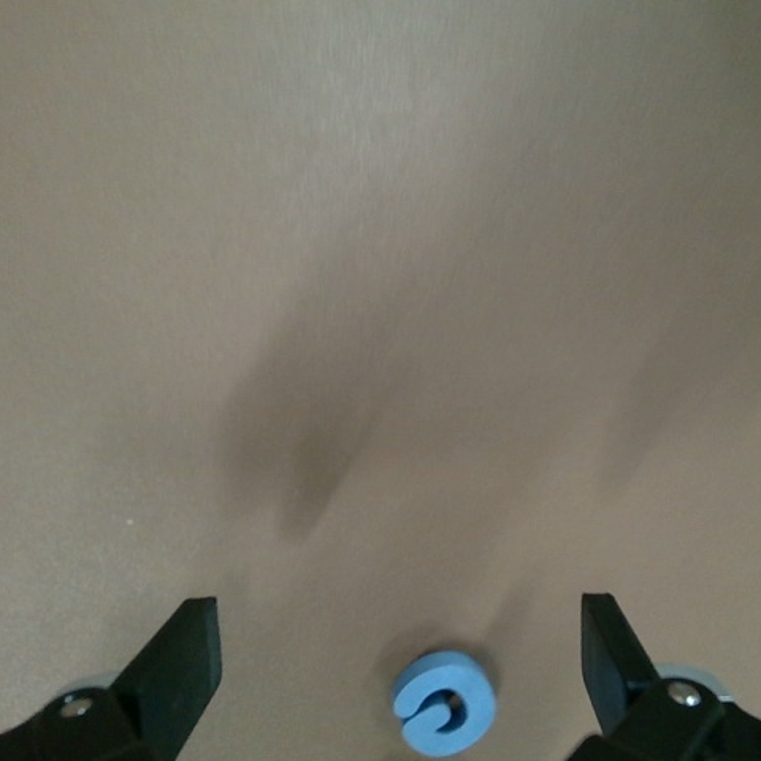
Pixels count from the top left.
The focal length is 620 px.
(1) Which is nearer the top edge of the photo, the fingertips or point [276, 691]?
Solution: the fingertips
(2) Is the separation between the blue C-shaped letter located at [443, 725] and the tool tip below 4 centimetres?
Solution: no
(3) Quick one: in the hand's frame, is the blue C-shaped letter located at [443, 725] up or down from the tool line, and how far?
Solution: down by 5.5 centimetres
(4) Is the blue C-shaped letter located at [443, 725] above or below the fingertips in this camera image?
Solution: below
